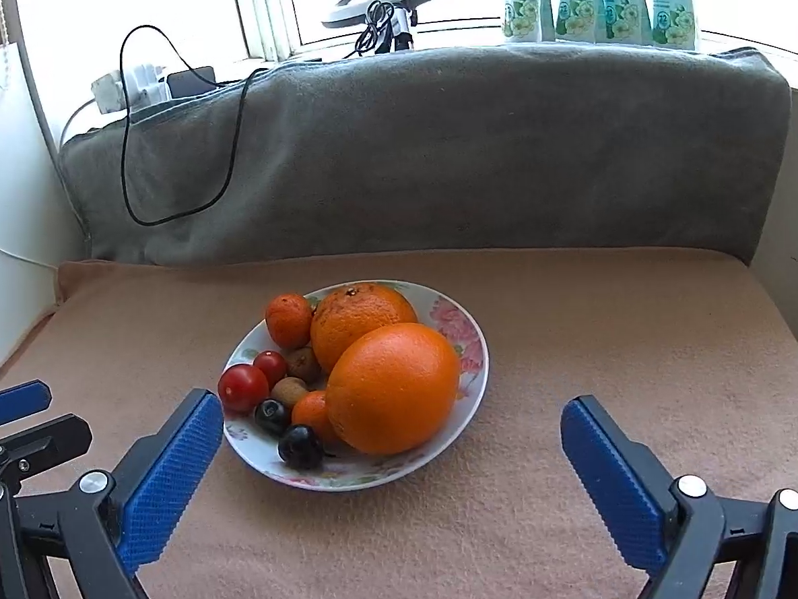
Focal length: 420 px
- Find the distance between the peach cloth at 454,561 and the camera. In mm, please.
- Looks like 168 mm.
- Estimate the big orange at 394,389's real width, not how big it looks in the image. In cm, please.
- Around 6.3 cm across.
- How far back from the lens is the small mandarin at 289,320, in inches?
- About 11.0 in from the camera.
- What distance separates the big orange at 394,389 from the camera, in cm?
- Looks like 18.7 cm.
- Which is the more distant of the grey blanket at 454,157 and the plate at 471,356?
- It would be the grey blanket.
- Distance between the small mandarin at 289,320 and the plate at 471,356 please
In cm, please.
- It comes to 12.4 cm.
